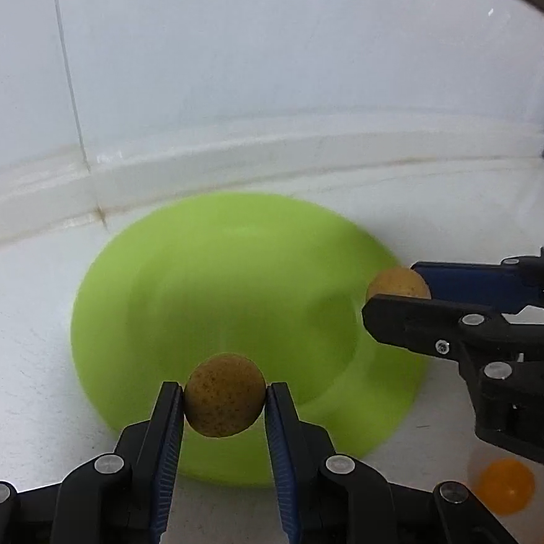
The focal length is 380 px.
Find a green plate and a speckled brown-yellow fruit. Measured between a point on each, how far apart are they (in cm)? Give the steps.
Green plate: at (267, 280), depth ≈ 25.6 cm
Speckled brown-yellow fruit: at (226, 389), depth ≈ 10.9 cm
Gap in the image plane ≈ 4.8 cm
Depth gap = 25.6 - 10.9 = 14.7 cm
Total distance = sqrt(gap in the image plane^2 + depth gap^2) = sqrt(4.8^2 + 14.7^2) = 15.5 cm
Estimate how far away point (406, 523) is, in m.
0.06
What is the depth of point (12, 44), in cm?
19.2
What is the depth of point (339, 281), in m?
0.25
